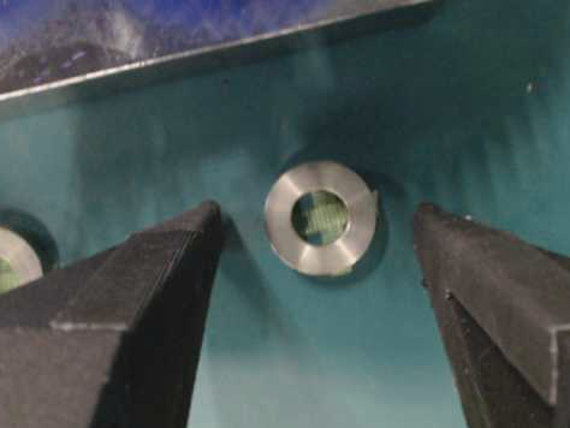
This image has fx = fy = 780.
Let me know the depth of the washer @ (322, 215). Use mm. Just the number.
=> 175
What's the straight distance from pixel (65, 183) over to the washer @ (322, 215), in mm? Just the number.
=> 58
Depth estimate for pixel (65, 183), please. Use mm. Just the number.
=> 176
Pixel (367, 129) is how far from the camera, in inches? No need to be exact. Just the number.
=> 7
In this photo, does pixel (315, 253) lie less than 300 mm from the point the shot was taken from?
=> Yes.
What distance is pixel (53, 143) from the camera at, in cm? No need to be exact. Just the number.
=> 18
